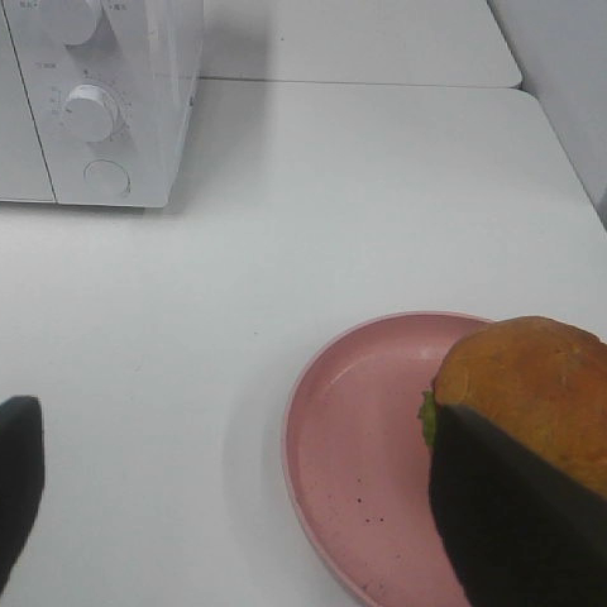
Along where the gripper points, the separation between its tips and the pink plate at pixel (358,469) is 203 mm.
In the tool frame, the up-or-down offset from the tool line to the pink plate at pixel (358,469) is 163 mm down.
With the gripper as reference, the burger at pixel (548,398) sits to the right.
To be in line with the pink plate at pixel (358,469), the fingertips should slide 71 mm right.
